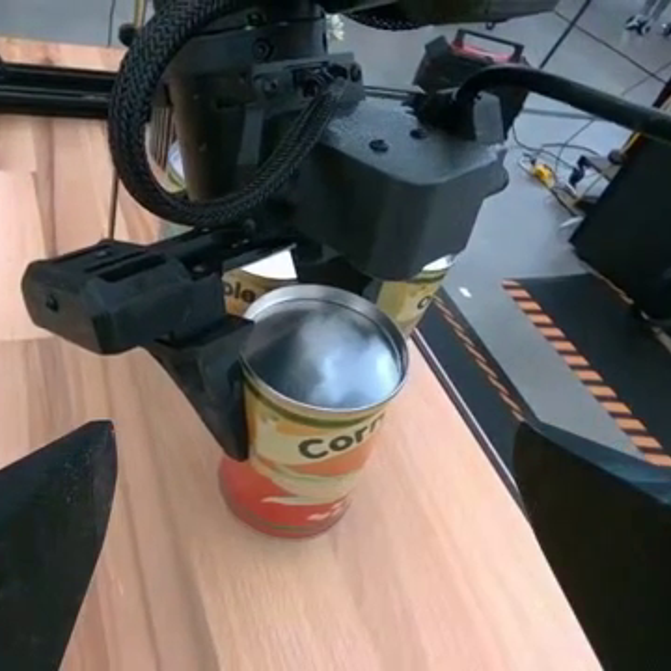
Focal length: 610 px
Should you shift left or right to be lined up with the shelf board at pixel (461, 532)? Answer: Right
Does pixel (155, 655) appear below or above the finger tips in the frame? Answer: Below
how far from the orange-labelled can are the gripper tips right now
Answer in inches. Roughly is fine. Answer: 5 inches
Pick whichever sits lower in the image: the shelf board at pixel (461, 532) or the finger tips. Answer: The shelf board at pixel (461, 532)
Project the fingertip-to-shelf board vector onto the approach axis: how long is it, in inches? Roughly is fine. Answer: 7 inches
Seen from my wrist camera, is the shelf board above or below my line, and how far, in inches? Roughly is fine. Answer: Down 6 inches
